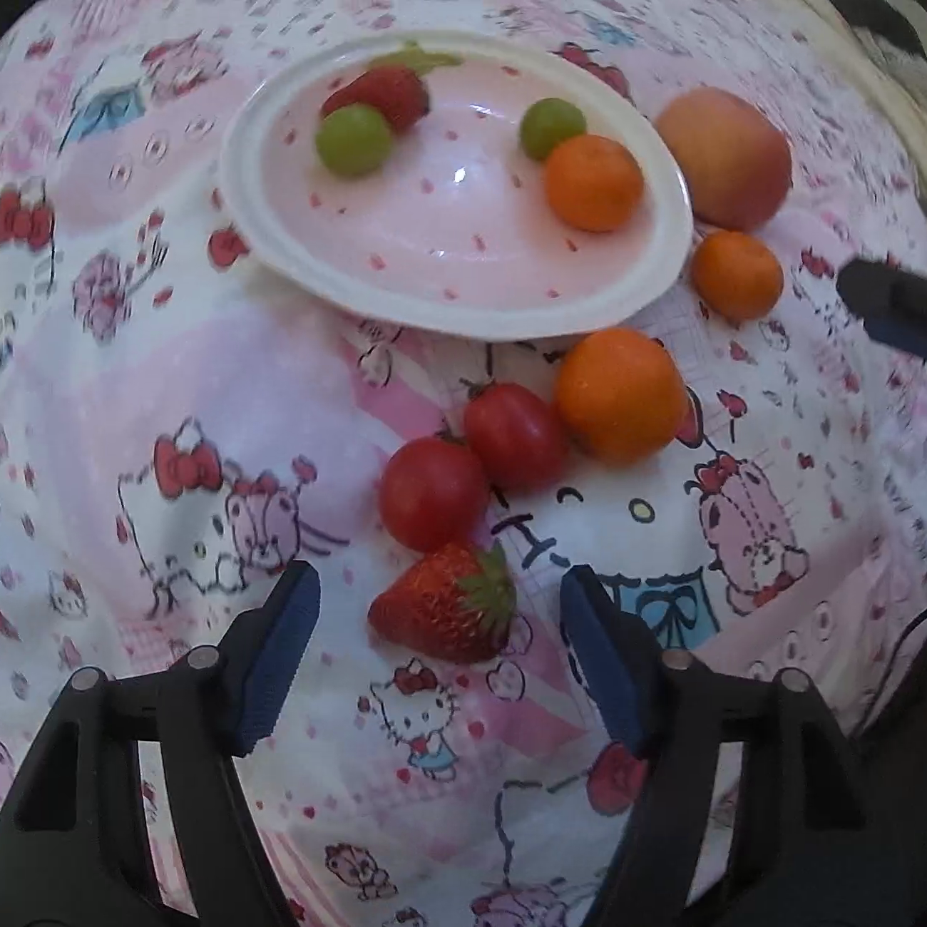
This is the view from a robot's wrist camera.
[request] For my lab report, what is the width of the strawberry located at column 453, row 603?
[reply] The strawberry located at column 453, row 603: about 3.5 cm.
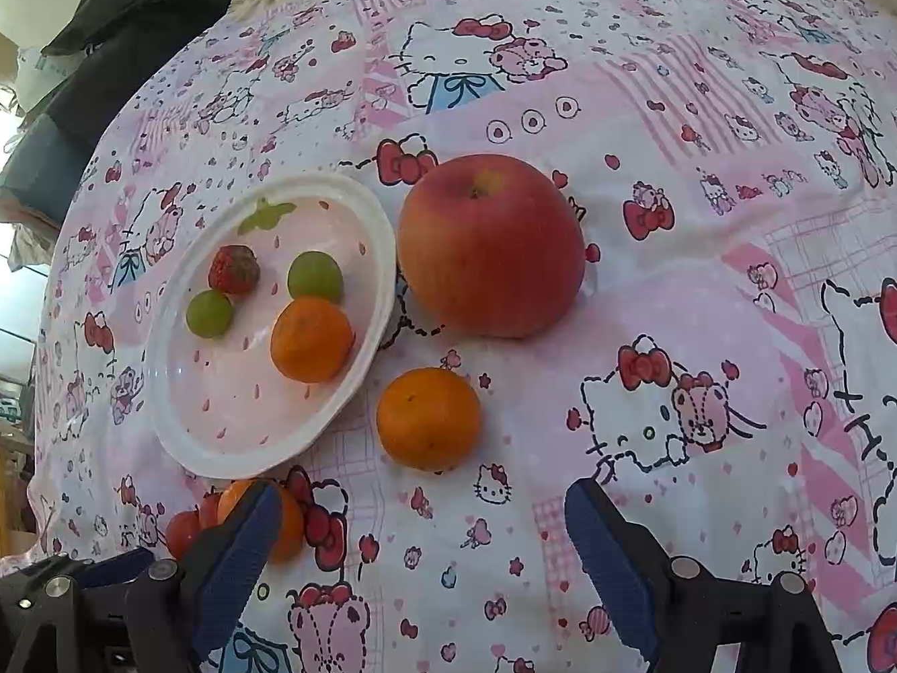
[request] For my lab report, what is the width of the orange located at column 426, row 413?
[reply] The orange located at column 426, row 413: about 4.3 cm.
